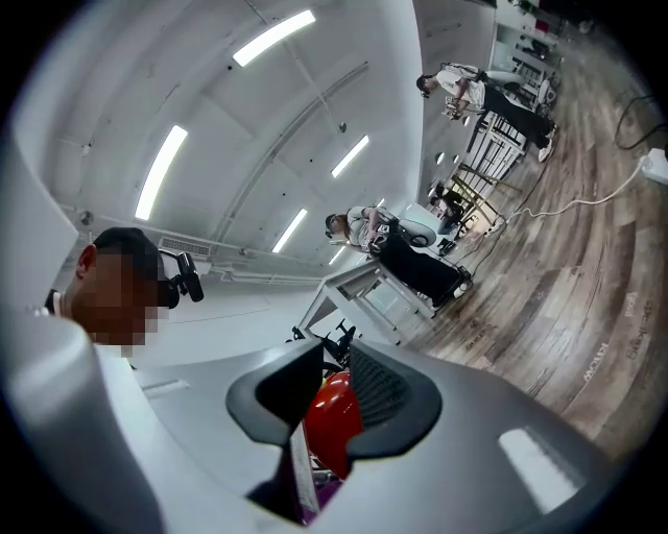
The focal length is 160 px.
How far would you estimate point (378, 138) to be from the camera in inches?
139.65

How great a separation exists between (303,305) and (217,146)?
14.064ft

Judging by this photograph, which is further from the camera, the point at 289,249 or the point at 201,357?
the point at 289,249

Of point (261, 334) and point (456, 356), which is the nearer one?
point (456, 356)

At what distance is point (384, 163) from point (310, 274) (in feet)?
15.417

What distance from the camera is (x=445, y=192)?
294.8cm

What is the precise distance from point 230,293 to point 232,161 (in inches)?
100.32

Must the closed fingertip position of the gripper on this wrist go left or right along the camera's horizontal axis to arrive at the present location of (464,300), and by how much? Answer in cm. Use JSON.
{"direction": "right", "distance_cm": 86.6}

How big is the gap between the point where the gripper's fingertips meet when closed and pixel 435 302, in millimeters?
1422

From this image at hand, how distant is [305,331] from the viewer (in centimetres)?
112.6

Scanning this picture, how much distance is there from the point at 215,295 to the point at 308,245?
3.251m

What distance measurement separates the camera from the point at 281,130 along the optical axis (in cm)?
216.8

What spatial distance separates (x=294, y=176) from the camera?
127.95 inches

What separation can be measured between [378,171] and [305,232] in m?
3.223

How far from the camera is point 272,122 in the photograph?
78.04 inches

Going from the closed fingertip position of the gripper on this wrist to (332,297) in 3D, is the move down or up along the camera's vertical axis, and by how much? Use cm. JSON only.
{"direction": "down", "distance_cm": 15.2}

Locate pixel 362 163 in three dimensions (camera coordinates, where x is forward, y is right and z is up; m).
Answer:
(4.258, 0.727, 2.943)

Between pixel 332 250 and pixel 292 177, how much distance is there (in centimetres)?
321.7

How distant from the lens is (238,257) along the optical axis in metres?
3.343

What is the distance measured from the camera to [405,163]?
4.605 metres

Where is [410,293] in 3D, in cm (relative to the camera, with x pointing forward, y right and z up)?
(129.0, 62.9, -27.9)

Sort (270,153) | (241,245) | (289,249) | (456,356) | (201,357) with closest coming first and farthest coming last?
(456,356)
(201,357)
(270,153)
(241,245)
(289,249)

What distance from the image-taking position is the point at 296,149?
279.5cm

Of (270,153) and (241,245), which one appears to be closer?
(270,153)

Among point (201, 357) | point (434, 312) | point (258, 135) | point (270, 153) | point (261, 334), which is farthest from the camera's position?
point (261, 334)

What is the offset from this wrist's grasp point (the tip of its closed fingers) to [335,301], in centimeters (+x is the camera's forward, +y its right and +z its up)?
(77.0, -0.8, -17.6)

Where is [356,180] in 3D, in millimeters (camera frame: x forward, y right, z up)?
(4769, 585, 2608)
